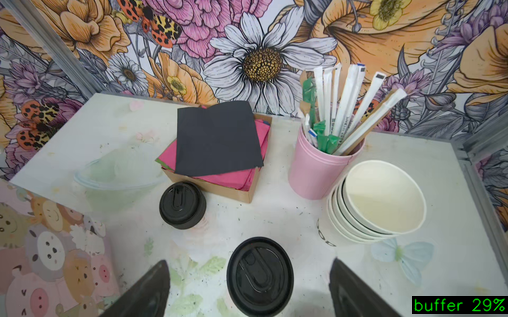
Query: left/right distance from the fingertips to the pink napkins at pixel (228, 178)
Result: Left by 4.9 cm
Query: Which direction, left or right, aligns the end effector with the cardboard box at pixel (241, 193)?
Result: Left
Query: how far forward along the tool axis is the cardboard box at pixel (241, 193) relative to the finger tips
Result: Approx. 23.9 cm
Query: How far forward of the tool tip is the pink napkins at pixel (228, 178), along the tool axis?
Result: Approx. 27.2 cm
